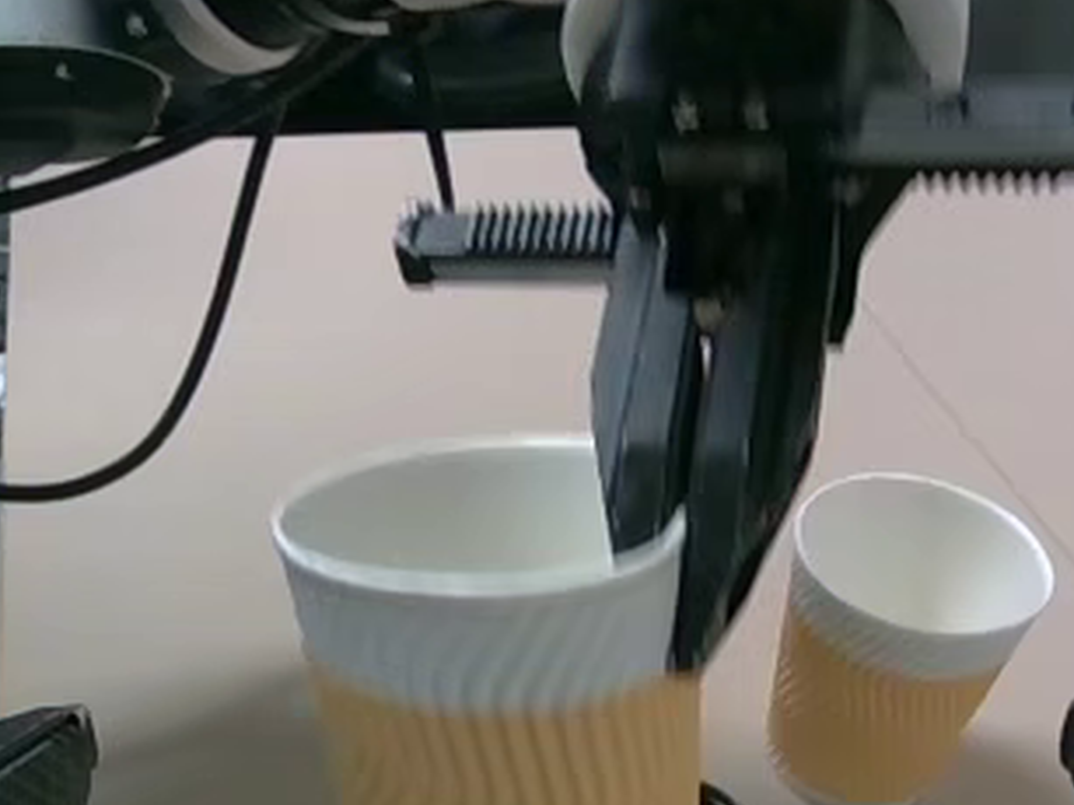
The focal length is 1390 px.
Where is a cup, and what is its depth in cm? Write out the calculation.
Pixel: (918, 579)
Opposite edges: (790, 777), (964, 490)
Size in the image = sqrt((964 - 790)**2 + (777 - 490)**2) = 336 px
True size ~ 10.0 cm
Distance from the camera = focal length * true size / size in the image = 1390 * 10.0 / 336 = 41.4 cm
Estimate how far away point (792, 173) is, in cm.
20.0
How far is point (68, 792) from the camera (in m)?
0.097
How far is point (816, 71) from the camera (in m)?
0.192
